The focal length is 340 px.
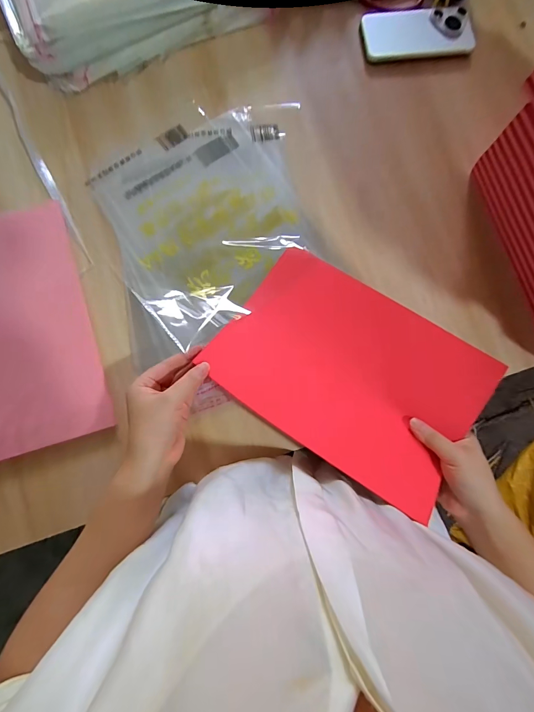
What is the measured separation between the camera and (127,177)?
448 millimetres

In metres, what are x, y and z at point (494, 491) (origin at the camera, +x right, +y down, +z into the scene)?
(0.235, 0.140, 0.353)

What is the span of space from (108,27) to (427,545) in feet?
2.23

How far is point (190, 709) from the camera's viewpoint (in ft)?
0.53

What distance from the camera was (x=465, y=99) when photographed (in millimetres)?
495

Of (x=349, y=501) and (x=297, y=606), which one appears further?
(x=349, y=501)

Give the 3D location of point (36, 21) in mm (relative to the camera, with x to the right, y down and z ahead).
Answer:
(-281, -408, 404)

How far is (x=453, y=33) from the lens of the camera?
492 mm

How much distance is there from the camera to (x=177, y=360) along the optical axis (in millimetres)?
376

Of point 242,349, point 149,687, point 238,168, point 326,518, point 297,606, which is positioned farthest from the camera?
point 238,168

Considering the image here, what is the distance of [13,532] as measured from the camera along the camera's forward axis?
403mm

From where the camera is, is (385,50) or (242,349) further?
(385,50)

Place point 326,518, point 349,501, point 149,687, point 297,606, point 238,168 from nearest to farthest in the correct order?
point 149,687, point 297,606, point 326,518, point 349,501, point 238,168

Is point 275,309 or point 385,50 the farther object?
point 385,50

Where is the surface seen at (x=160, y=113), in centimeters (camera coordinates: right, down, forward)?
(-14.8, -33.5, 45.9)

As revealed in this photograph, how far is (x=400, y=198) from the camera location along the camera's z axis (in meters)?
0.46

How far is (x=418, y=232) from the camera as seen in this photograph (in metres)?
0.46

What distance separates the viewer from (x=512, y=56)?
1.662 feet

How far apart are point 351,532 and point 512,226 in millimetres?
437

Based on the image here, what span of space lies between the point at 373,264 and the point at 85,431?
0.42 meters

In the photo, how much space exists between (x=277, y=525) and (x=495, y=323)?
1.290 feet

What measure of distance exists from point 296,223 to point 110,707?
1.525ft

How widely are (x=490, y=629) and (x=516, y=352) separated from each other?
13.97 inches
